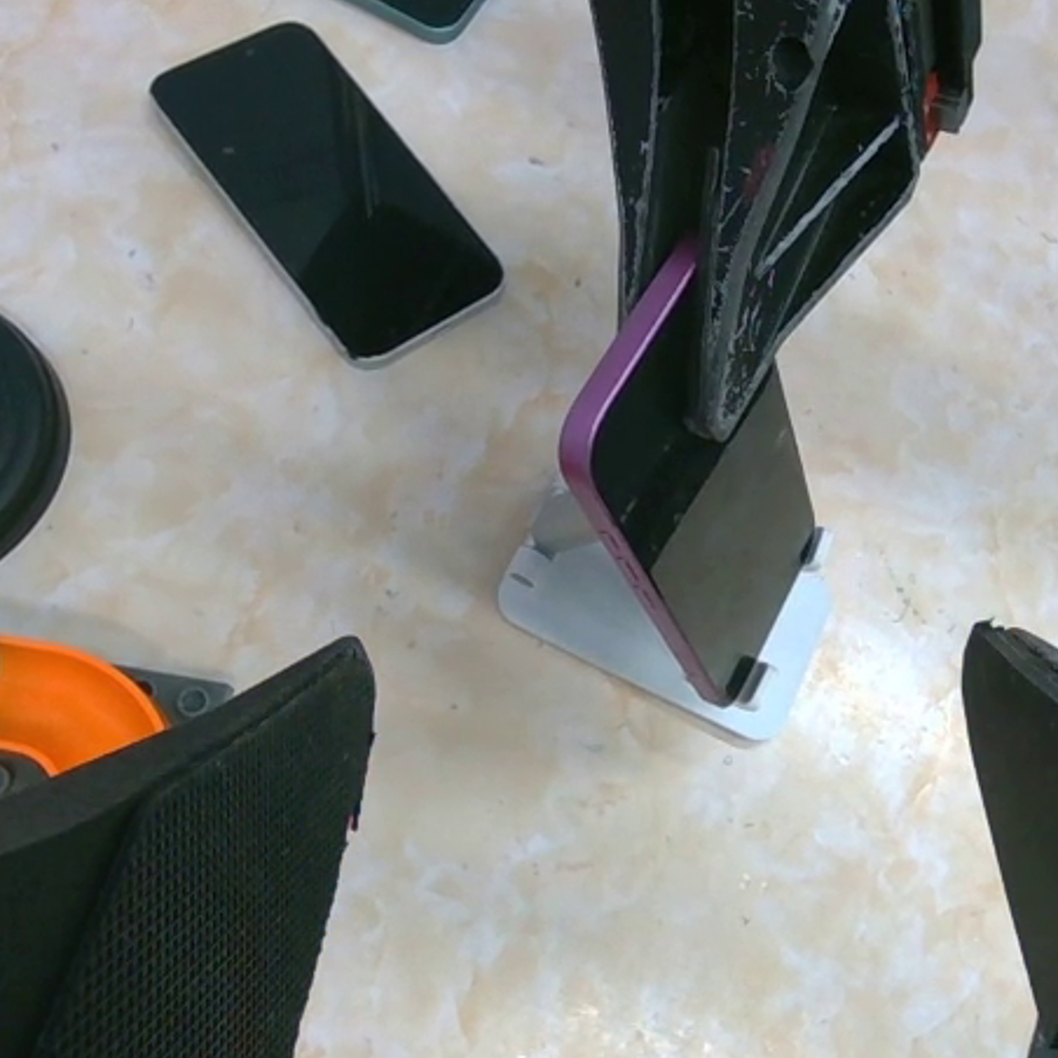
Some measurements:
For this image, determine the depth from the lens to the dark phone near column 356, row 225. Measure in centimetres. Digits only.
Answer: 38.5
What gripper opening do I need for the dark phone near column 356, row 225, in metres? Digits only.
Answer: 0.069
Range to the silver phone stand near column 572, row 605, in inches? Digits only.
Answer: 14.1
